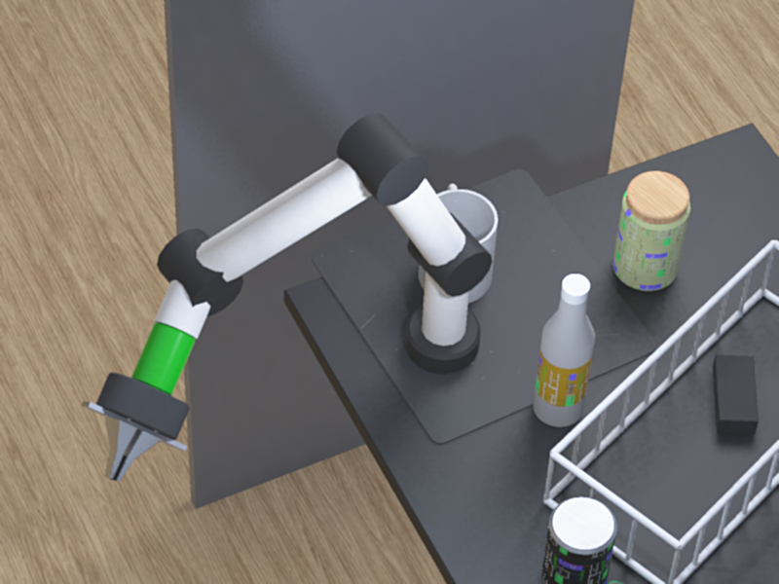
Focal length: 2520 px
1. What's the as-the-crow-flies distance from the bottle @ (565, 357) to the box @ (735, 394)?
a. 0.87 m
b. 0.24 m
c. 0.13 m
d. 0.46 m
b.
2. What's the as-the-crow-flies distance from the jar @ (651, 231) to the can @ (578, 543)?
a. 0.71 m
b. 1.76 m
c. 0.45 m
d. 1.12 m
c.
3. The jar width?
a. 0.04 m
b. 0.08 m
b.
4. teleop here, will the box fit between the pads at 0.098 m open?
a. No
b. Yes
b.
